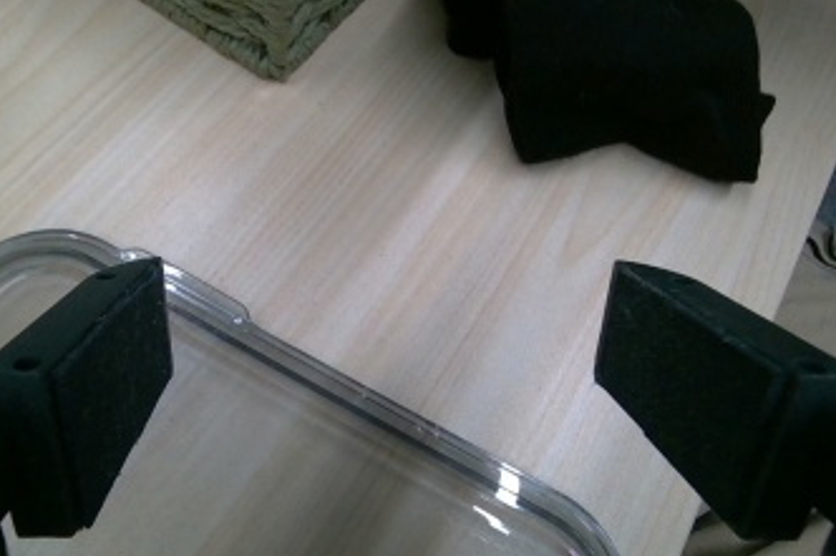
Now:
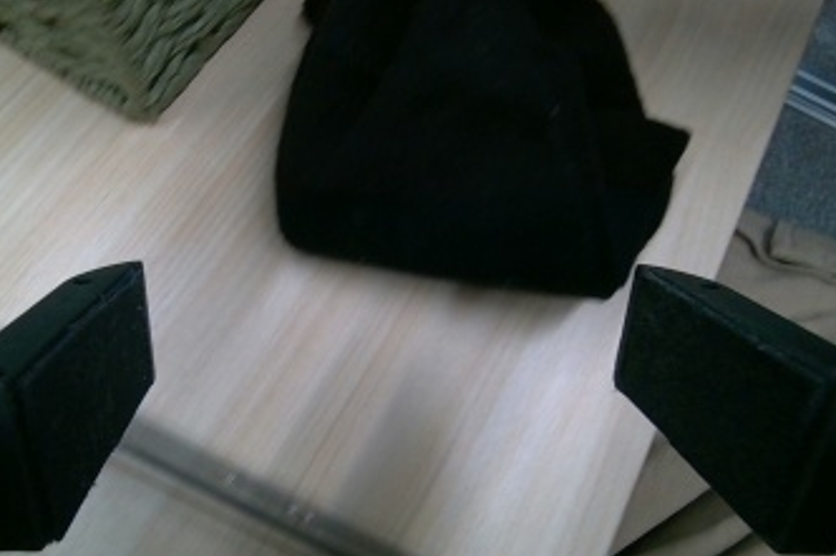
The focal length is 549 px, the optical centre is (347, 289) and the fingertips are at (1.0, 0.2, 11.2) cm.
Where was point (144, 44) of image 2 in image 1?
[296, 3]
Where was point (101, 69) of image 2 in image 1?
[252, 24]
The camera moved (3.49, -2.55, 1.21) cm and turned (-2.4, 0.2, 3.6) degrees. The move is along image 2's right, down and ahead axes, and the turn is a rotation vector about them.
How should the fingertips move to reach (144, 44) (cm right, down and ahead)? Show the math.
Same point in image 1: (296, 3)
Lens distortion: small
Corrected for the turn = (296, 3) rotated by (2.4, -0.2, -3.6) degrees = (274, -23)
Disparity in x = 274 - 144 = 130 px
Pixels from centre = 274 - 347 = -73 px
Depth = (focal length * move right - pixels from centre * move ahead) / disparity = (549 * 3.49 - (-73) * 1.21) / 130 = (1916.01 - (-88.33)) / 130 = 2004.34 / 130 = 15.4 cm
Right of the camera = (x - centre x) * depth / focal length = (144 - 347) * 15.4 / 549 = -5.7 cm
Down from the camera = (y - centre y) * depth / focal length = (44 - 289) * 15.4 / 549 = -6.9 cm
From the fingertips = (right, down, depth) - fingertips = (-5.7, -6.9, 15.4) - (1.0, 0.2, 11.2) = (-6.7, -7.1, 4.2) cm
Between the fingers? no
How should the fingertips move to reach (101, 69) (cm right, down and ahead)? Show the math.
Same point in image 1: (252, 24)
Lens distortion: small
Corrected for the turn = (252, 24) rotated by (2.4, -0.2, -3.6) degrees = (230, 2)
Disparity in x = 230 - 101 = 129 px
Pixels from centre = 230 - 347 = -117 px
Depth = (focal length * move right - pixels from centre * move ahead) / disparity = (549 * 3.49 - (-117) * 1.21) / 129 = (1916.01 - (-141.57)) / 129 = 2057.58 / 129 = 16.0 cm
Right of the camera = (x - centre x) * depth / focal length = (101 - 347) * 16.0 / 549 = -7.2 cm
Down from the camera = (y - centre y) * depth / focal length = (69 - 289) * 16.0 / 549 = -6.4 cm
From the fingertips = (right, down, depth) - fingertips = (-7.2, -6.4, 16.0) - (1.0, 0.2, 11.2) = (-8.2, -6.6, 4.8) cm
Between the fingers? no
